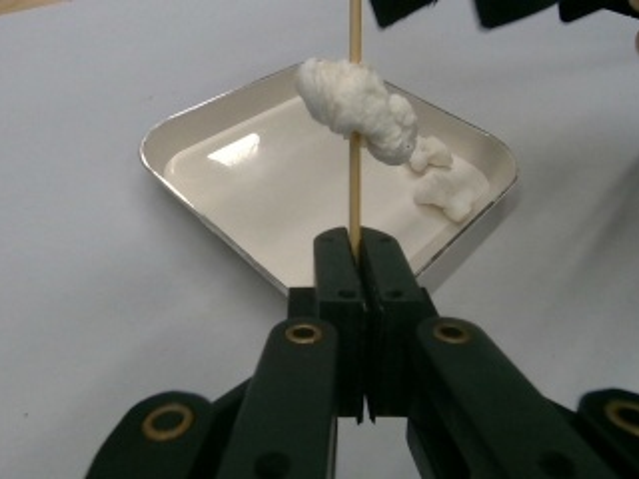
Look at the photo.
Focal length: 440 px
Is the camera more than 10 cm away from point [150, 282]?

Yes.

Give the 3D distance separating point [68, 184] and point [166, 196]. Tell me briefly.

Estimated: 5 cm.

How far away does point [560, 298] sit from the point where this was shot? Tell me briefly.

Looks like 19 cm.

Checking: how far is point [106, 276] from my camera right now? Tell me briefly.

18 cm, roughly.

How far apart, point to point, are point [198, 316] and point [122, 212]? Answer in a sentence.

I get 7 cm.

